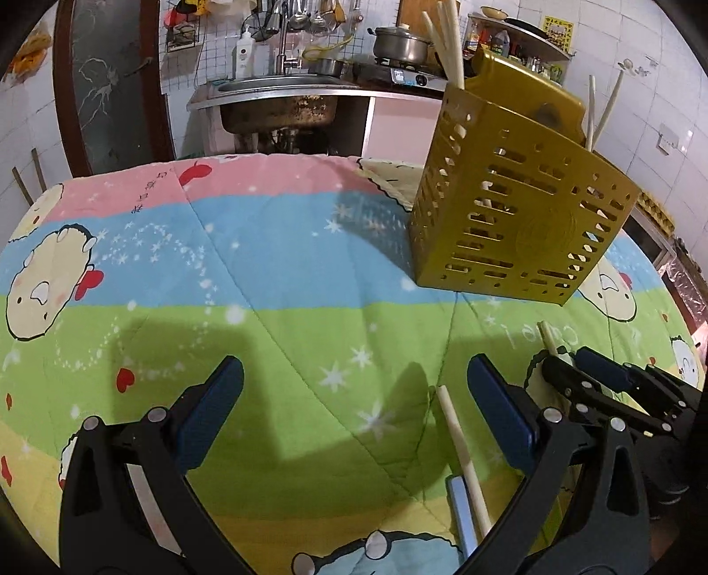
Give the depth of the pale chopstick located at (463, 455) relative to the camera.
roughly 0.106 m
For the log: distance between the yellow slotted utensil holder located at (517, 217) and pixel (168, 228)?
roughly 0.256 m
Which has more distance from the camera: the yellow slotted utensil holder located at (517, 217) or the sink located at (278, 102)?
the sink
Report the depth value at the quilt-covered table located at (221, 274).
roughly 0.164 m
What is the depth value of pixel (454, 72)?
roughly 0.128 m
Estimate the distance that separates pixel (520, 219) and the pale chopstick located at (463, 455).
roughly 0.135 m
